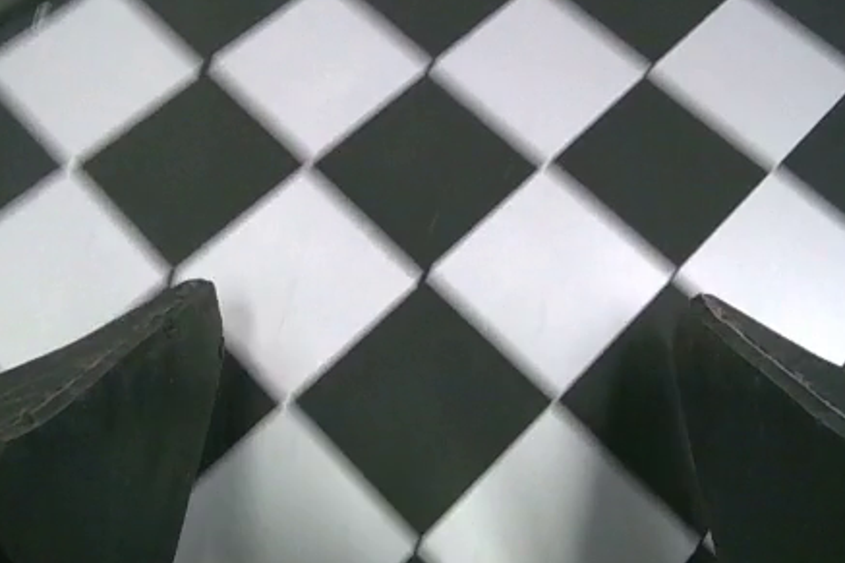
quick check: the chequered board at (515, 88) left or right of the tool tip
1. left
2. right
2
How far in front of the tool tip does the chequered board sit along the gripper's pointing direction, ignoring sideways offset?
1. 12 millimetres
2. 36 millimetres
3. 21 millimetres
4. 62 millimetres
4
